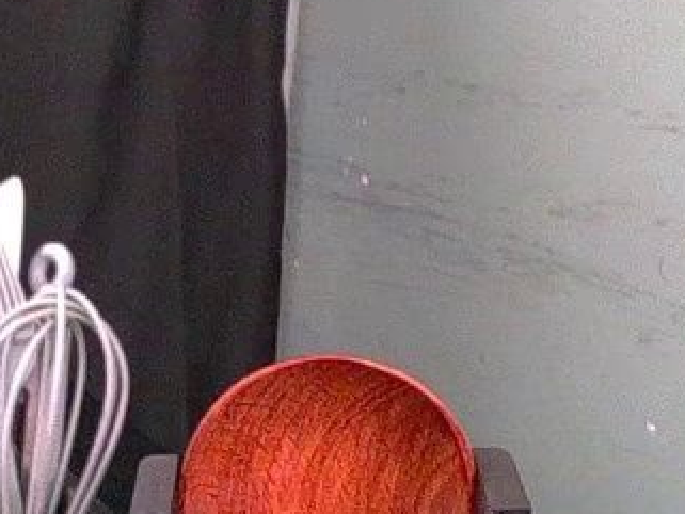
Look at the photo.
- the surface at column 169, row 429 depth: 97.4 cm
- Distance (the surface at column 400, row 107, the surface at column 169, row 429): 45.4 cm
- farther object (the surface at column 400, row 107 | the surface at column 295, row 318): The surface at column 295, row 318
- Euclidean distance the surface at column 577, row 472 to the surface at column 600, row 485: 2.2 cm
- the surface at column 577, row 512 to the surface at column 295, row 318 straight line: 35.7 cm
